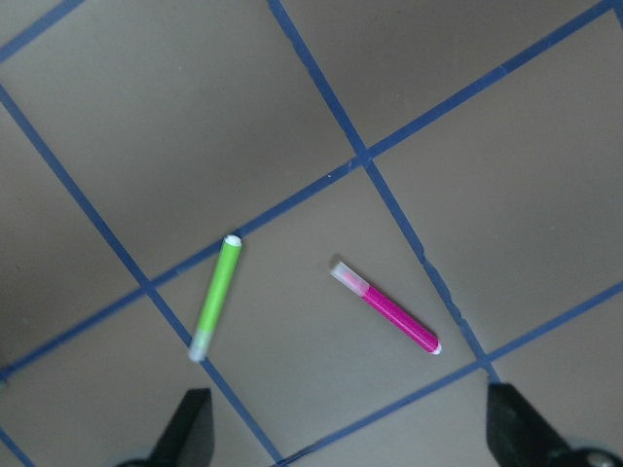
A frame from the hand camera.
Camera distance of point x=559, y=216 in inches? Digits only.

16.3

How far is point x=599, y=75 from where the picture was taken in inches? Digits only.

15.1

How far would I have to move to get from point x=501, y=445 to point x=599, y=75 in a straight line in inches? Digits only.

14.6

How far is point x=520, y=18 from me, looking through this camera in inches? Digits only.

14.7

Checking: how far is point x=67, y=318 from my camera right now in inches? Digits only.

17.7

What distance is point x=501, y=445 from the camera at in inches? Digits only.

5.2

